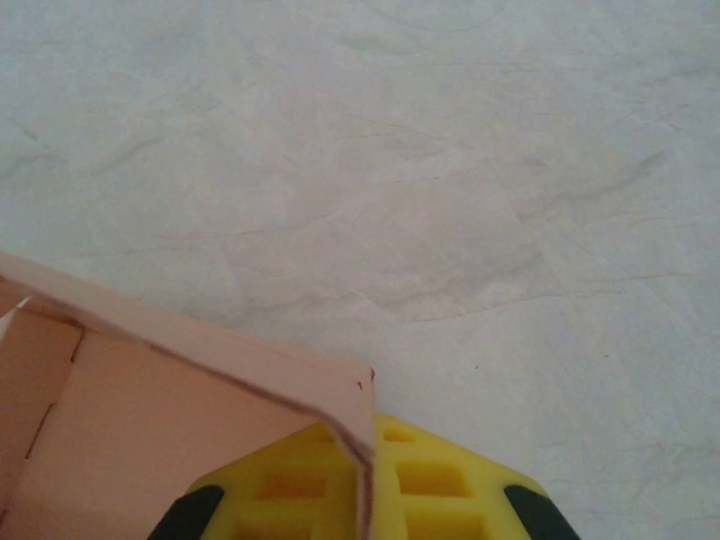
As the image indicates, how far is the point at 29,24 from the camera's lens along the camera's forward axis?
0.831 ft

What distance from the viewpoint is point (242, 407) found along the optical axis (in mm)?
208

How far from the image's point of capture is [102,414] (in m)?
0.20

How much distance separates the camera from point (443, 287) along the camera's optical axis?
0.23 m

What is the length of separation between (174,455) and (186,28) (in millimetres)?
233

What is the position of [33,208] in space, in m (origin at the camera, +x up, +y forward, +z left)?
(0.033, 0.230, 0.169)

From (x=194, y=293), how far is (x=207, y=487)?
0.17 metres

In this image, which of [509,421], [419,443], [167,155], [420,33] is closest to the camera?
[419,443]

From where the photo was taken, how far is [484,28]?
0.26 m

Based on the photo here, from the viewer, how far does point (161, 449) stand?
7.96 inches

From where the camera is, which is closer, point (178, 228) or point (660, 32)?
point (178, 228)

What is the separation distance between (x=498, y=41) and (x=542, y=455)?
0.759 ft

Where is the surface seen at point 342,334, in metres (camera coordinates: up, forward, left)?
(-0.032, 0.221, 0.006)

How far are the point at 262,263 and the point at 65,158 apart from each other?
0.12 m

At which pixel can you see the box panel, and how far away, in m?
(158, 428), 0.205 m

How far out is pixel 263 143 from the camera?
242 millimetres

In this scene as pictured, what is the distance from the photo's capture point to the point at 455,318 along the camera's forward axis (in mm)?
224

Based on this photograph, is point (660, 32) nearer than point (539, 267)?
No
